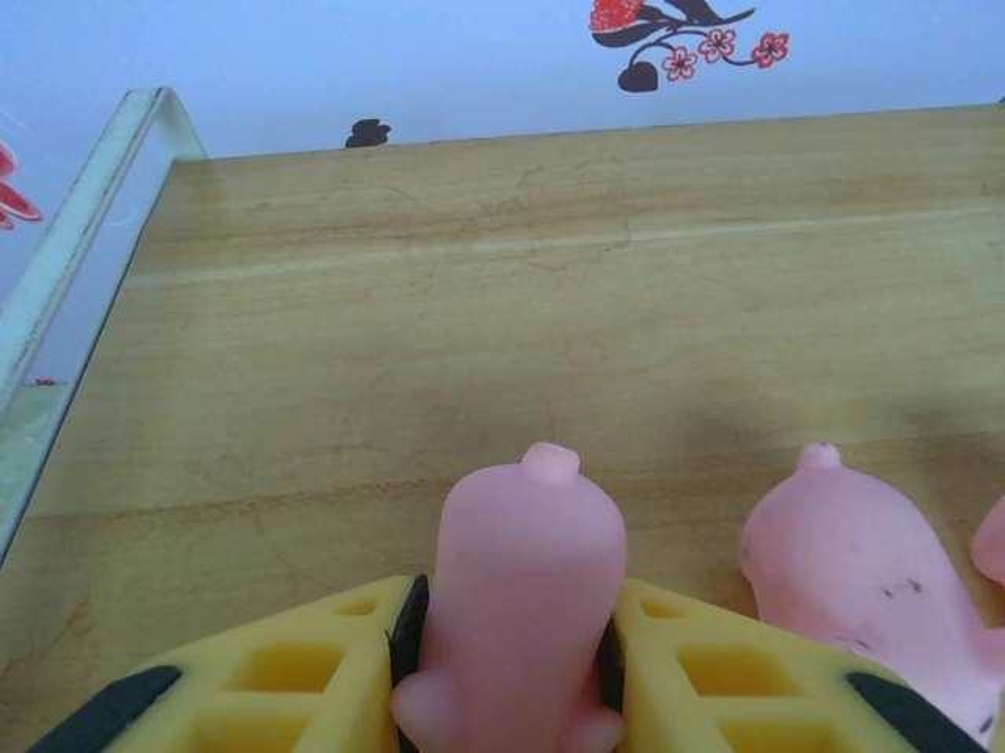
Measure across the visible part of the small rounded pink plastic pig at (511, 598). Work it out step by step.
Real size ≈ 2.3 cm
Edge pixels: (431, 597), (616, 601)
Apparent size = √((616 − 431)² + (601 − 597)²) = 185 px
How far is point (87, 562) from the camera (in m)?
0.120
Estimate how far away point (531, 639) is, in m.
0.068
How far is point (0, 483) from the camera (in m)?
0.505
